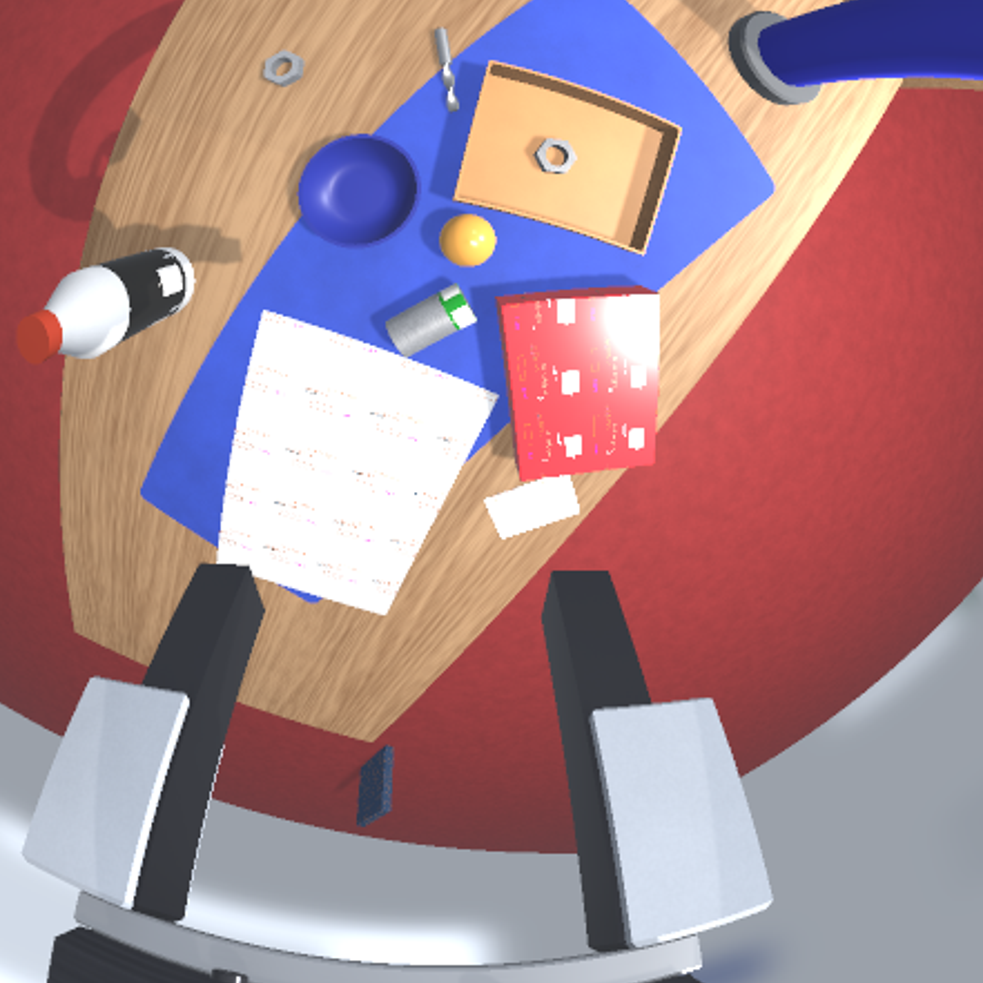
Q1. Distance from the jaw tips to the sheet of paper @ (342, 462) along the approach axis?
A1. about 29.4 centimeters

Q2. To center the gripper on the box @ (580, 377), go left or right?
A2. right

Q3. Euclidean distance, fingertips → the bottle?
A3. about 27.1 centimeters

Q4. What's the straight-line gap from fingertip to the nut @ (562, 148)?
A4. about 32.9 centimeters

